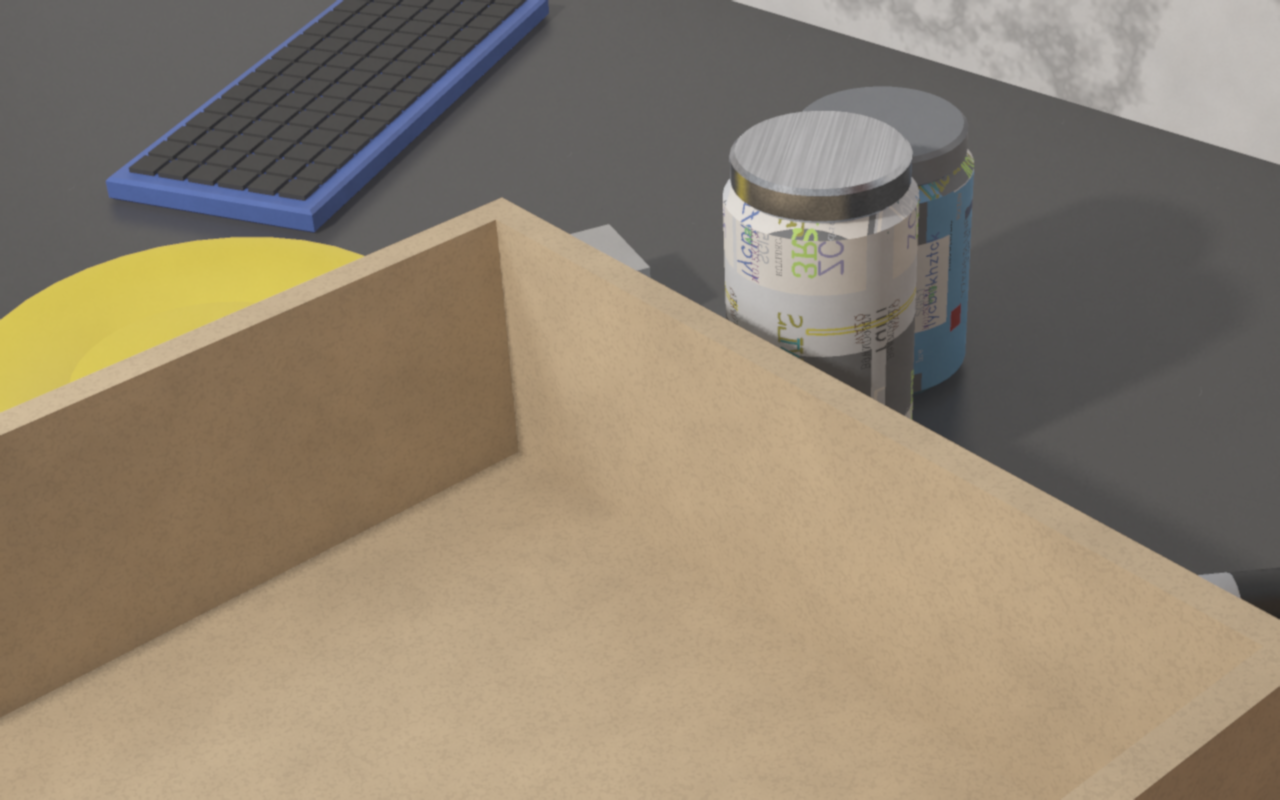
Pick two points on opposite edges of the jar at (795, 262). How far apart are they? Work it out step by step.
Physical size ≈ 7.6 cm
Opposite edges: (725, 260), (916, 266)
Size in pixels = √((916 − 725)² + (266 − 260)²) = 191 px
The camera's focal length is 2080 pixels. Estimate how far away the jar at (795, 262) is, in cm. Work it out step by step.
Distance = focal length × physical size ÷ size in pixels = 2080 × 7.6 ÷ 191 = 82.8 cm
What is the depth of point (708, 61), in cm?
126.1
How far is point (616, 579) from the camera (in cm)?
84.1
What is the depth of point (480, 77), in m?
1.257
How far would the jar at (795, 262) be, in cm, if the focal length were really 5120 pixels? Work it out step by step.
Distance = focal length × physical size ÷ size in pixels = 5120 × 7.6 ÷ 191 = 203.7 cm
